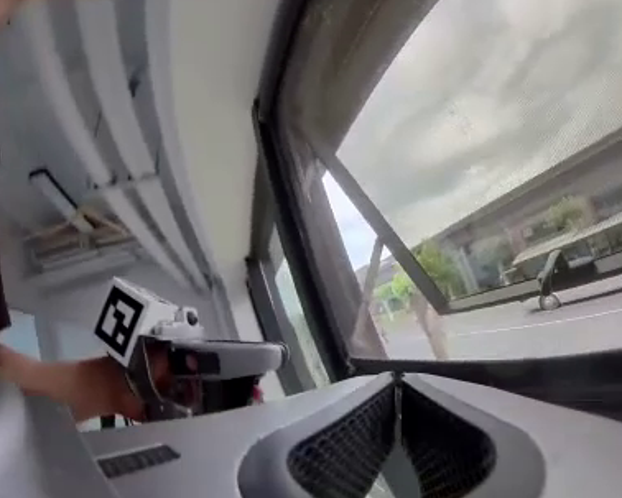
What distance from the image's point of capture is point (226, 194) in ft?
4.035

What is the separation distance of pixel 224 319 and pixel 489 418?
3050 mm

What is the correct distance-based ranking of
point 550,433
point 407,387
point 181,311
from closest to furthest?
point 550,433
point 407,387
point 181,311

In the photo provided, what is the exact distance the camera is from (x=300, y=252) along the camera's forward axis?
0.634m

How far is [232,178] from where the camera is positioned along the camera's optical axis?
112.7cm

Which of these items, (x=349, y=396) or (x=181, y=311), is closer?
(x=349, y=396)

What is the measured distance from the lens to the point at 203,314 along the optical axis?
287.4 cm

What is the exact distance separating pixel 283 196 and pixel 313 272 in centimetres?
22.0

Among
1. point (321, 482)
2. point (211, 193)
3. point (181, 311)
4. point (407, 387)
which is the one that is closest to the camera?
point (321, 482)

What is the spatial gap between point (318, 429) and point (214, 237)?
65.62 inches

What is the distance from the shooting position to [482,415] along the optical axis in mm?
52

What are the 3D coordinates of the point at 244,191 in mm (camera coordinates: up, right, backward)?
(277, -331, -1254)

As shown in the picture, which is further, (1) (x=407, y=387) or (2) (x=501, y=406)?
(1) (x=407, y=387)

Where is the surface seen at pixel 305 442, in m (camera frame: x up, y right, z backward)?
(-0.052, -0.005, -0.059)

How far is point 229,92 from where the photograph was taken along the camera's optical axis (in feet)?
2.354

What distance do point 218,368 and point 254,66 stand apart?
2.512 ft

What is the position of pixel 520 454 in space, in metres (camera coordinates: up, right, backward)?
(-0.049, 0.044, -0.033)

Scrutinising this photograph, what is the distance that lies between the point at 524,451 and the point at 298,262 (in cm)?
60.0

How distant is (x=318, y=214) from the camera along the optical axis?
0.638 m

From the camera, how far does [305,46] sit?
1.847ft

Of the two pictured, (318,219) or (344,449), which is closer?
(344,449)

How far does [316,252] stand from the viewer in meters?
0.605

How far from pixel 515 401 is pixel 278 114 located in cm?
83.6
